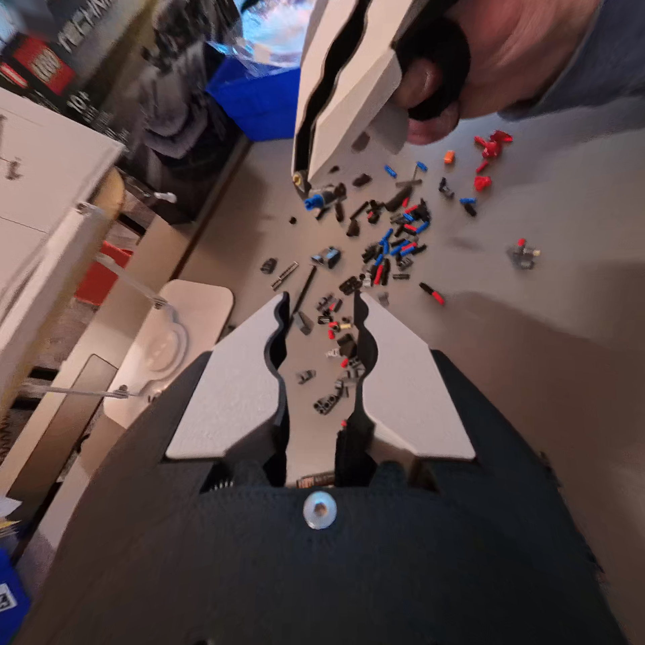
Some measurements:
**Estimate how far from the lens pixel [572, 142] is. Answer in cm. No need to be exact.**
approximately 28 cm

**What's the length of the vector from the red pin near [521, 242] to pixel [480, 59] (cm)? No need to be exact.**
approximately 16 cm

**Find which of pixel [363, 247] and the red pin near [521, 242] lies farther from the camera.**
pixel [363, 247]

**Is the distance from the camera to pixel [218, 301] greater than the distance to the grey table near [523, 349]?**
yes

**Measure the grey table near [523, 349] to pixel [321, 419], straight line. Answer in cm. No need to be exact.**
approximately 19 cm

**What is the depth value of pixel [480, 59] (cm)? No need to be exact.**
approximately 16 cm

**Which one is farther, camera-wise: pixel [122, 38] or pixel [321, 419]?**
pixel [122, 38]

